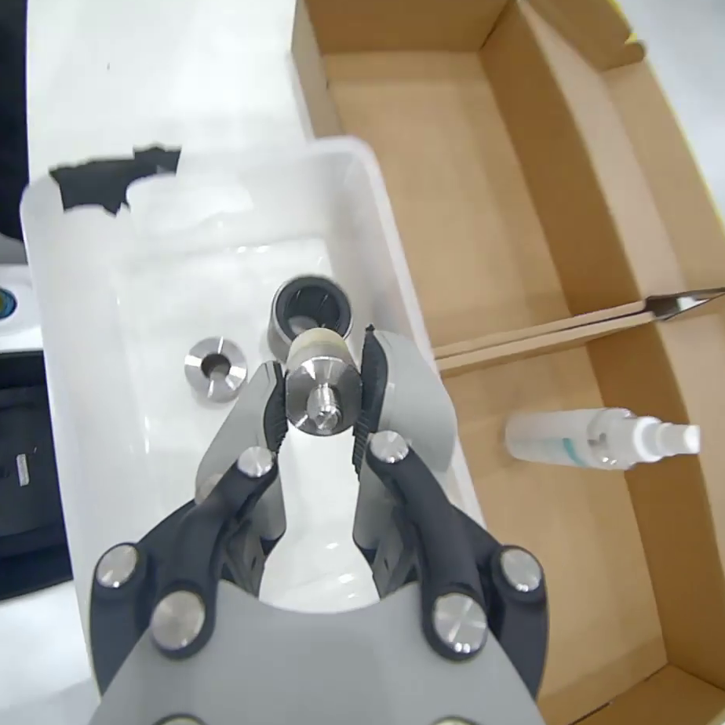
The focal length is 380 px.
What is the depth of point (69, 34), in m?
0.308
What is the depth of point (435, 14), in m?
0.331
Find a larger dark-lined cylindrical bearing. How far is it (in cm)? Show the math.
Pixel: (307, 301)
Opposite edges: (269, 327), (347, 296)
Apparent size = sqrt((347 - 269)^2 + (327 - 296)^2) = 84 px
Real size: about 5.2 cm
Depth = focal length * real size / apparent size = 380 * 5.2 / 84 = 23.5 cm
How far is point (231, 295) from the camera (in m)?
0.295
